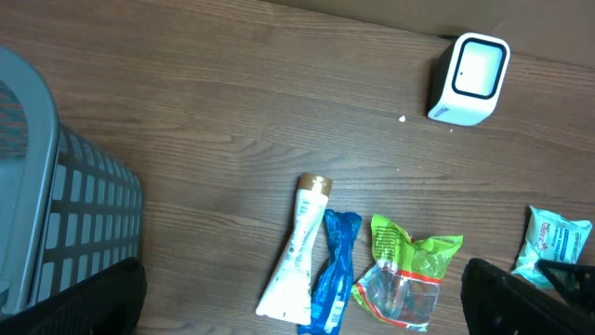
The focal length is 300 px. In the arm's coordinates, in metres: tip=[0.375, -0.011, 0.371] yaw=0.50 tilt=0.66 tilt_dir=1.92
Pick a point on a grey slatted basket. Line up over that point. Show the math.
Grey slatted basket: pixel (71, 192)
Going straight down, the gripper lands at: (269, 236)
Gap right in the image ~ -0.168 m
Gap up in the image ~ 0.041 m
Image right, in the arm's axes = (cos(yaw), sin(yaw)) = (cos(0.50), sin(0.50)) = (0.878, 0.479)
Image up, in the arm's axes = (-sin(yaw), cos(yaw)) = (-0.479, 0.878)
Move = gap right * image right + gap up * image up = -0.168 * (0.878, 0.479) + 0.041 * (-0.479, 0.878) = (-0.167, -0.044) m
Goal = tip + move = (0.375, -0.011) + (-0.167, -0.044) = (0.208, -0.055) m
Length of the move = sqrt((-0.167)**2 + (-0.044)**2) = 0.173 m
Lined up before the move (within 0.02 m)? 0.173 >= 0.02, so no
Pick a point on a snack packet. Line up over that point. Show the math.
Snack packet: pixel (341, 222)
Going straight down, the gripper lands at: (269, 236)
Gap right in the image ~ 0.106 m
Gap up in the image ~ 0.022 m
Image right, in the arm's axes = (cos(yaw), sin(yaw)) = (cos(0.50), sin(0.50)) = (0.878, 0.479)
Image up, in the arm's axes = (-sin(yaw), cos(yaw)) = (-0.479, 0.878)
Move = gap right * image right + gap up * image up = 0.106 * (0.878, 0.479) + 0.022 * (-0.479, 0.878) = (0.083, 0.070) m
Goal = tip + move = (0.375, -0.011) + (0.083, 0.070) = (0.458, 0.059) m
Length of the move = sqrt(0.083**2 + 0.070**2) = 0.109 m
Lined up before the move (within 0.02 m)? 0.109 >= 0.02, so no
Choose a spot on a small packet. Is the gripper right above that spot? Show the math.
Small packet: pixel (395, 291)
Going straight down, the gripper lands at: (269, 236)
Gap right in the image ~ 0.176 m
Gap up in the image ~ -0.072 m
Image right, in the arm's axes = (cos(yaw), sin(yaw)) = (cos(0.50), sin(0.50)) = (0.878, 0.479)
Image up, in the arm's axes = (-sin(yaw), cos(yaw)) = (-0.479, 0.878)
Move = gap right * image right + gap up * image up = 0.176 * (0.878, 0.479) + (-0.072) * (-0.479, 0.878) = (0.189, 0.021) m
Goal = tip + move = (0.375, -0.011) + (0.189, 0.021) = (0.564, 0.010) m
Length of the move = sqrt(0.189**2 + 0.021**2) = 0.190 m
Lined up (within 0.02 m)? 0.190 >= 0.02, so no
